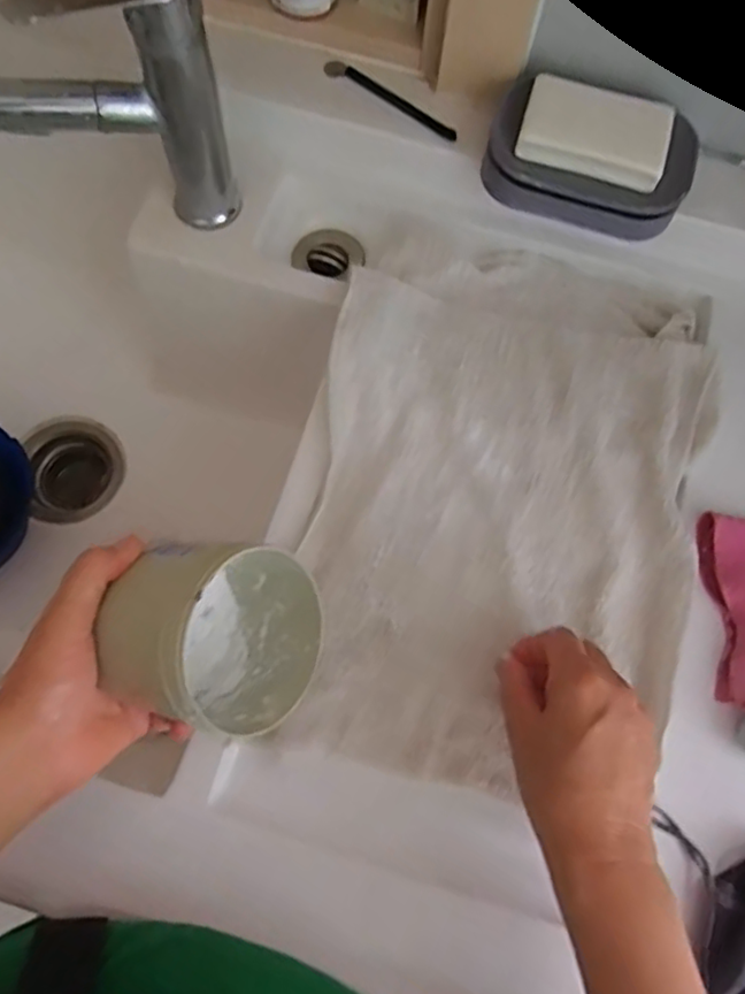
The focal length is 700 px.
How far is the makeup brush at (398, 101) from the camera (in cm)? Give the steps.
Edges: (325, 63), (457, 134)
Physical size across the view ≈ 11.6 cm
Size in the image = sqrt((457 - 325)^2 + (134 - 63)^2) = 150 px
Distance = focal length * physical size / size in the image = 700 * 11.6 / 150 = 54.1 cm
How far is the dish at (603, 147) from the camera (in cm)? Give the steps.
Edges: (491, 130), (692, 183)
Physical size across the view ≈ 15.1 cm
Size in the image = sqrt((692 - 491)^2 + (183 - 130)^2) = 208 px
Distance = focal length * physical size / size in the image = 700 * 15.1 / 208 = 50.8 cm
